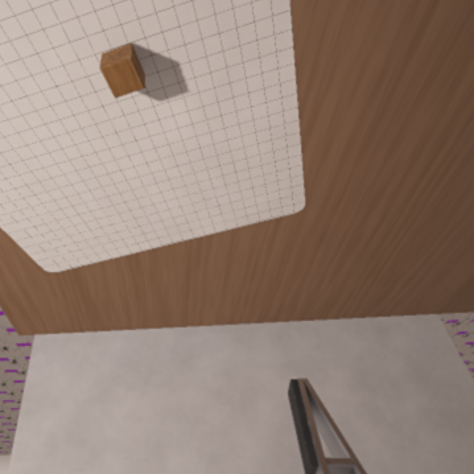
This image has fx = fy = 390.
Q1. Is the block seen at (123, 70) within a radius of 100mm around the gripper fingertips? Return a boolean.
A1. False

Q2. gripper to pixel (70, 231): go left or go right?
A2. Left.

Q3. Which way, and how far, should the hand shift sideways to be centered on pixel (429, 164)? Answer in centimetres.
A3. Right 24.8cm.

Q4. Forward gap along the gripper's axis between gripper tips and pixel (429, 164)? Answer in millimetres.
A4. Roughly 301mm.

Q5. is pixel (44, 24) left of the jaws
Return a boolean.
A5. True

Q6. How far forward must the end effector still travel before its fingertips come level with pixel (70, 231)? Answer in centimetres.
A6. Roughly 28.6cm.

